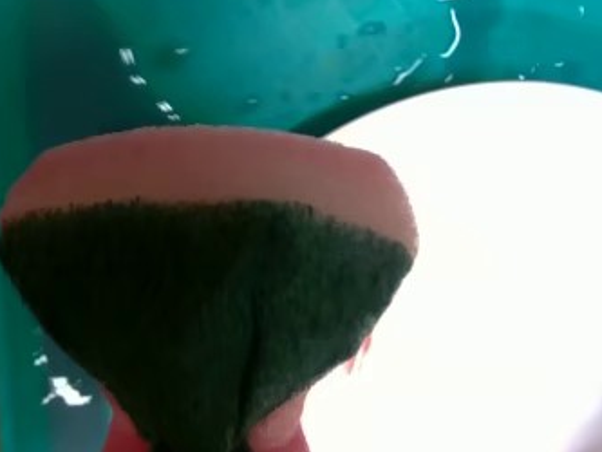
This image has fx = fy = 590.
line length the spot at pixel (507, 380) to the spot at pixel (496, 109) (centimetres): 10
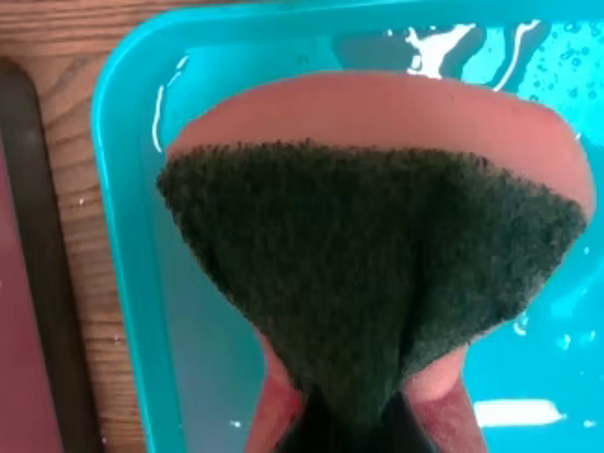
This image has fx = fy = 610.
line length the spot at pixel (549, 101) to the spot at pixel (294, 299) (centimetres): 20
